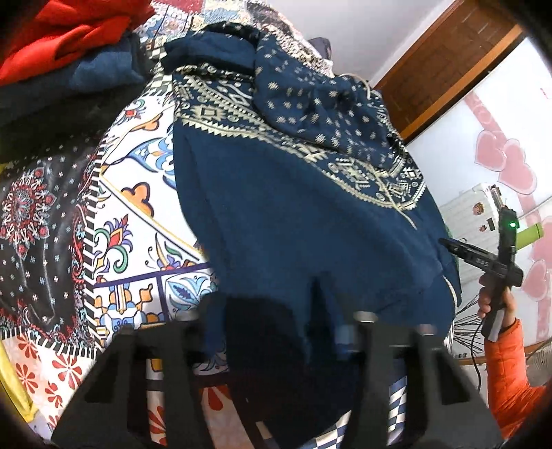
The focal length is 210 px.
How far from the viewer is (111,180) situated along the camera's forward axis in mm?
133

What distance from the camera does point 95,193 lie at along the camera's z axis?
124 mm

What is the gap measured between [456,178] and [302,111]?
1127mm

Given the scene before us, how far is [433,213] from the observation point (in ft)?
0.97

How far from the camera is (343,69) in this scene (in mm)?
1538

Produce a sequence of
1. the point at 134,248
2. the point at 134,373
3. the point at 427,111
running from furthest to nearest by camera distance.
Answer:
the point at 427,111, the point at 134,248, the point at 134,373

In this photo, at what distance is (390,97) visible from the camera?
1.58m

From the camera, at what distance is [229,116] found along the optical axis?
0.644ft

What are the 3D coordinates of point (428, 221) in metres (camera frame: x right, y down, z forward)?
(0.241, -0.001, 0.272)

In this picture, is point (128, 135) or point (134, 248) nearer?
point (134, 248)

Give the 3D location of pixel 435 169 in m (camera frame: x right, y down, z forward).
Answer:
(0.915, -0.305, 0.938)

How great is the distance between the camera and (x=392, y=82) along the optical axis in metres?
1.49

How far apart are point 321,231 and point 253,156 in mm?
85

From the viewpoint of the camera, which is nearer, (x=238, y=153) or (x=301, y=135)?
(x=238, y=153)

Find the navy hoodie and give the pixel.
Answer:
[293, 214]

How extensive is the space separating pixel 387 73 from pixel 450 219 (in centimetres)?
171.8

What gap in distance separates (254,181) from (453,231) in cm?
92.1

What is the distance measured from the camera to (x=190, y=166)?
160 millimetres

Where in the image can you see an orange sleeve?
(511, 373)
